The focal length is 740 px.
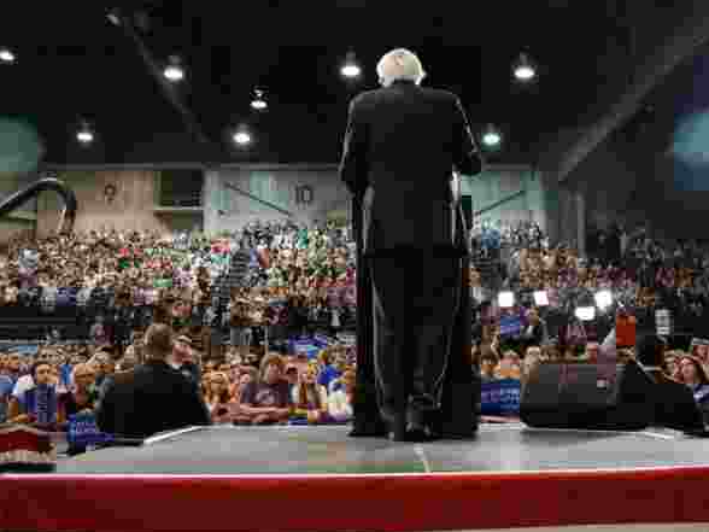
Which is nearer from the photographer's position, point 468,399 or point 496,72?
point 468,399

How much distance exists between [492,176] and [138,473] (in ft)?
76.6

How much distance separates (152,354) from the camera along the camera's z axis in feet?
14.2

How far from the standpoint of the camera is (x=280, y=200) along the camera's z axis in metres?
25.1

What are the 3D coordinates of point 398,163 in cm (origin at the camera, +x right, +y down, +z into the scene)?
(17, -38, 273)

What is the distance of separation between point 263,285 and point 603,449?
1612 centimetres

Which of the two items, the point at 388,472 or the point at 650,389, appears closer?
the point at 388,472

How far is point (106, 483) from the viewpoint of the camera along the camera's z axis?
1711 millimetres

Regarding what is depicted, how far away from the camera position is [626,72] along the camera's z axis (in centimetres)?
1382

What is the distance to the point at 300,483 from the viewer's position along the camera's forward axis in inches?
66.8

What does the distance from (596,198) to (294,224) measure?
31.6 ft

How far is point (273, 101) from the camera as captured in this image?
20712 mm

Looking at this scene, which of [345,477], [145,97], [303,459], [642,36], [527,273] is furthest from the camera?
[145,97]

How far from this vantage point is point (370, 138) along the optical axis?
282 centimetres

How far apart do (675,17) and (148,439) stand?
11258 millimetres

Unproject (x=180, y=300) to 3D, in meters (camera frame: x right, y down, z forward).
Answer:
(-3.36, 0.67, 14.56)

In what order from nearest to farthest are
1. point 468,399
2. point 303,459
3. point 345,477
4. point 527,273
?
1. point 345,477
2. point 303,459
3. point 468,399
4. point 527,273

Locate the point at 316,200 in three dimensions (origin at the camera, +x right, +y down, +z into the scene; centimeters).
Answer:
(-126, -221, 2504)

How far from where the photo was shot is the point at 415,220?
2.67 meters

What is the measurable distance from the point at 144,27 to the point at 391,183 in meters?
13.3

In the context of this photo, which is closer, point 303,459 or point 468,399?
point 303,459

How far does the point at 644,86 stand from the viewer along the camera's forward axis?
504 inches

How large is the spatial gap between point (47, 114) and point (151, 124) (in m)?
3.06
